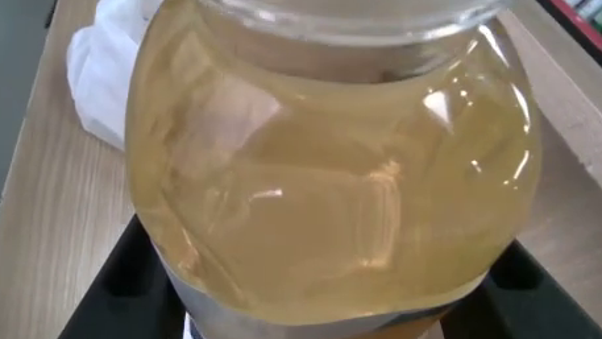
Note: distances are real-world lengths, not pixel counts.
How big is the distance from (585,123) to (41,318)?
375mm

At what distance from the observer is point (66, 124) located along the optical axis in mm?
365

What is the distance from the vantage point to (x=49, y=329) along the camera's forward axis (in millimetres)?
260

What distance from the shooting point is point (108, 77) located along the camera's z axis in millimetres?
340

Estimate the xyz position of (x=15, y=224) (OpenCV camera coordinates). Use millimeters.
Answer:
(-201, 39, 285)

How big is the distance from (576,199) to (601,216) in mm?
25

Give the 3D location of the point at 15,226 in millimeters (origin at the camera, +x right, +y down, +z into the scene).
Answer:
(-201, 40, 285)

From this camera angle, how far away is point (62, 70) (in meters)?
0.402

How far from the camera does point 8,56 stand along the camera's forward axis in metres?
1.296

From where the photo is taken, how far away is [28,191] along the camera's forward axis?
306 millimetres

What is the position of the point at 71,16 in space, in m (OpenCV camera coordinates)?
(-0.252, -0.168, 0.458)

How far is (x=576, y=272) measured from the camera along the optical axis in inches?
13.75

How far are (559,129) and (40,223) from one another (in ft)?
1.219

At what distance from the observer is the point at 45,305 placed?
0.266 m

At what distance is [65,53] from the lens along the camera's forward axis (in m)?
0.418
